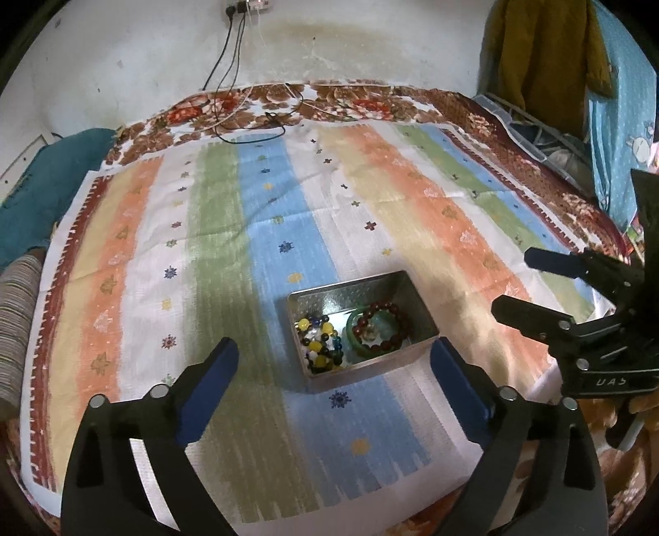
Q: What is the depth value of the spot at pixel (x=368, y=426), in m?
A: 0.226m
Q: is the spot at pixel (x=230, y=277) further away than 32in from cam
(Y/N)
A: N
